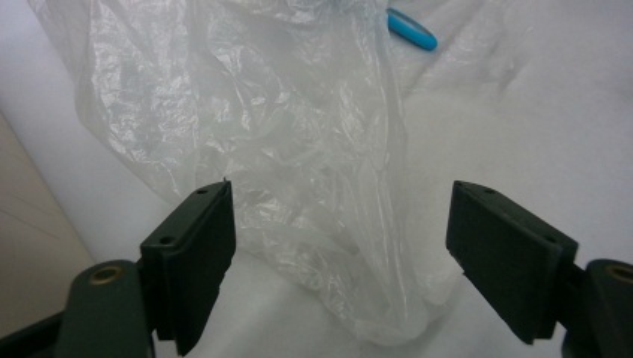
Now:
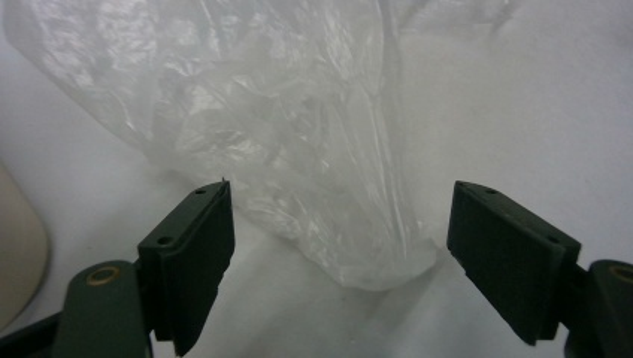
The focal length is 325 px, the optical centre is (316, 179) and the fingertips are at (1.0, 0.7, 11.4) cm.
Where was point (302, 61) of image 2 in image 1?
[320, 132]
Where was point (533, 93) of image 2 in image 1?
[539, 149]
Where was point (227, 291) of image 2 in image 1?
[255, 338]
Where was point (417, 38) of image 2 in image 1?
[426, 97]
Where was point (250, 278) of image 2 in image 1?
[276, 326]
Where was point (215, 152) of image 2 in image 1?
[246, 209]
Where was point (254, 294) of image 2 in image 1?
[280, 342]
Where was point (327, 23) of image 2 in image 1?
[342, 100]
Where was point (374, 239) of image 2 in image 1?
[386, 293]
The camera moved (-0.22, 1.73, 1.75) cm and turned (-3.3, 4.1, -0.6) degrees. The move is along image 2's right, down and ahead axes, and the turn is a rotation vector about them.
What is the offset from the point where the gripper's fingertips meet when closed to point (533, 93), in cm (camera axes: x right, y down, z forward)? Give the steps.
Match in image 1: (539, 149)
Lens distortion: small
Corrected for the turn = (539, 149) rotated by (3.3, -4.1, 0.6) degrees = (508, 134)
Parallax in y = 134 - 93 = 41 px
Pixels from centre = 134 - 179 = -45 px
Depth = (focal length · move down - pixels from centre · move ahead) / parallax = (325 · 1.73 - (-45) · 1.75) / 41 = (562.25 - (-78.75)) / 41 = 641 / 41 = 15.6 cm
Right of the camera ≈ 10.6 cm
Down from the camera ≈ -4.2 cm
Offset = (right, down, depth) - fingertips = (10.6, -4.2, 15.6) - (1.0, 0.7, 11.4) = (9.6, -4.9, 4.2) cm
Would the fingertips close on that exact spot? no
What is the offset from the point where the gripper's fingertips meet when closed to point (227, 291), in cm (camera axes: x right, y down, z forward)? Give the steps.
Match in image 1: (255, 338)
Lens distortion: small
Corrected for the turn = (255, 338) rotated by (3.3, -4.1, 0.6) degrees = (231, 317)
Parallax in y = 317 - 291 = 26 px
Pixels from centre = 317 - 179 = 138 px
Depth = (focal length · move down - pixels from centre · move ahead) / parallax = (325 · 1.73 - 138 · 1.75) / 26 = (562.25 - 241.5) / 26 = 320.75 / 26 = 12.3 cm
Right of the camera = (x - centre x) · depth / focal length = (227 - 316) · 12.3 / 325 = -3.4 cm
Down from the camera = (y - centre y) · depth / focal length = (291 - 179) · 12.3 / 325 = 4.2 cm
Offset = (right, down, depth) - fingertips = (-3.4, 4.2, 12.3) - (1.0, 0.7, 11.4) = (-4.4, 3.5, 0.9) cm
Would the fingertips close on that exact spot? no
